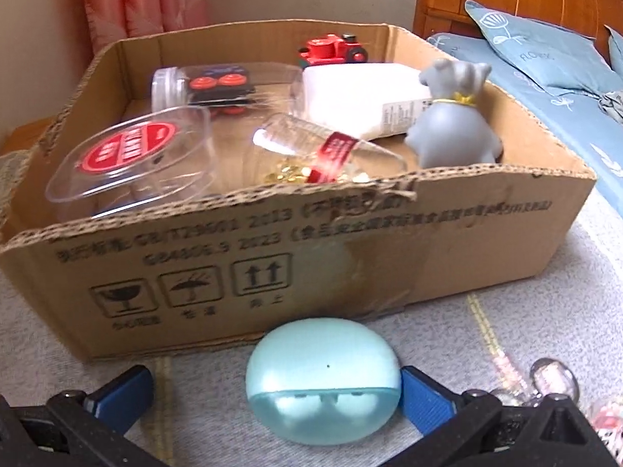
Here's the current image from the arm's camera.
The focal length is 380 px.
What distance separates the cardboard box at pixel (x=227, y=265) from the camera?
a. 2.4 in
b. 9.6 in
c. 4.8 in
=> c.
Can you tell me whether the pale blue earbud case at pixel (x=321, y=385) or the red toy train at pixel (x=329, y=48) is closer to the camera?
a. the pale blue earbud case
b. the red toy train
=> a.
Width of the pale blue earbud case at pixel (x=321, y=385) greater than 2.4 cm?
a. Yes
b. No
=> a.
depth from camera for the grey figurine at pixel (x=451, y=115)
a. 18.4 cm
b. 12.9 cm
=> a.
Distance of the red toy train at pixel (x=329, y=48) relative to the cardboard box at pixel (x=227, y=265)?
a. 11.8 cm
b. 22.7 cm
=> b.
